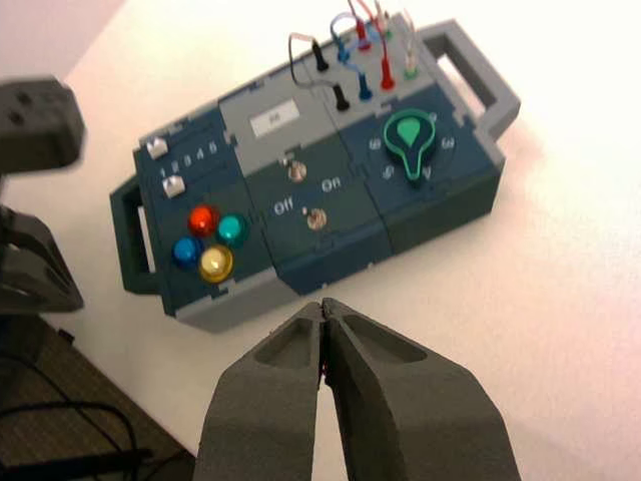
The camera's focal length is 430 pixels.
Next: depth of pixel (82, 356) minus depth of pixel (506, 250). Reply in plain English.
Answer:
8.0 cm, approximately.
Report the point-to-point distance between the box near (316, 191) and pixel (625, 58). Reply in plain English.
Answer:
~35.5 cm
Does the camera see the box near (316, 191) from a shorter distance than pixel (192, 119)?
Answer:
yes
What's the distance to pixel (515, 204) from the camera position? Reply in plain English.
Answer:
Depth: 42.7 cm.
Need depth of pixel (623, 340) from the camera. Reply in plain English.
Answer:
It's roughly 36.6 cm from the lens.
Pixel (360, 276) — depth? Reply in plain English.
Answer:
Estimated at 44.1 cm.
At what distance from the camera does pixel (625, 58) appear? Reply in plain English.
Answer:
About 45.3 cm from the camera.
